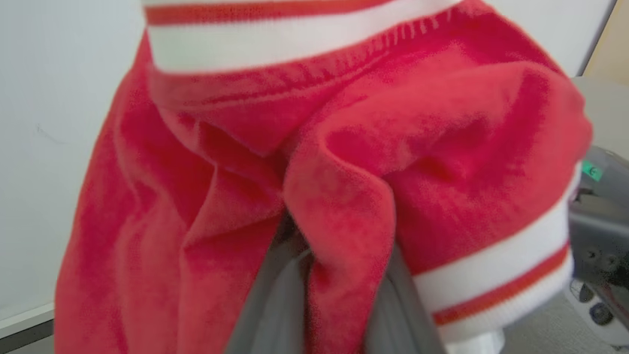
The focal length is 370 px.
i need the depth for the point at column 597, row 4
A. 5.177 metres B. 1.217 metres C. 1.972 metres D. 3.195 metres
B.
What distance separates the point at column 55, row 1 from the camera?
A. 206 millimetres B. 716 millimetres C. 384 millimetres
C.
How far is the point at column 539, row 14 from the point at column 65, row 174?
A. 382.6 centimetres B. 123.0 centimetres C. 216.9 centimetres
B.
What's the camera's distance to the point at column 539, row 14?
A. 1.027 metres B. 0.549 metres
A.
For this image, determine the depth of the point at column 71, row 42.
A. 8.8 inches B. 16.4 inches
B.
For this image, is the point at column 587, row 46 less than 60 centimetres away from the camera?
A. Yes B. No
B.
